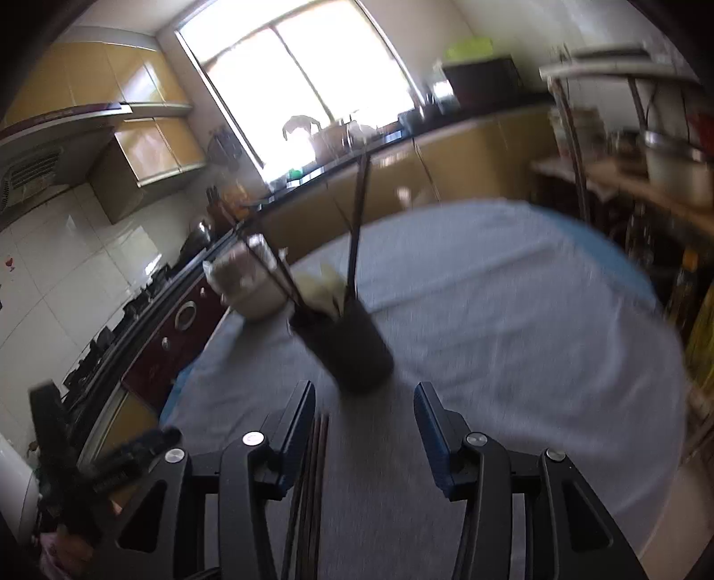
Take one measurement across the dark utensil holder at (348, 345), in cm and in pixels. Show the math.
Physical span ≈ 6.7 cm
Edge pixels: (320, 362), (371, 319)
Span in pixels = sqrt((371 - 320)^2 + (362 - 319)^2) = 67 px
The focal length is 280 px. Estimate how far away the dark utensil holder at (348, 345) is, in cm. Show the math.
Depth = focal length * physical span / span in pixels = 280 * 6.7 / 67 = 28.0 cm
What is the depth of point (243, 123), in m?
1.390
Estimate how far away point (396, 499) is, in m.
0.188
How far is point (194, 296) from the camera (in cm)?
74.9
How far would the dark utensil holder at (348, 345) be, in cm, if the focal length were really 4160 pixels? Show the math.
Depth = focal length * physical span / span in pixels = 4160 * 6.7 / 67 = 416.0 cm
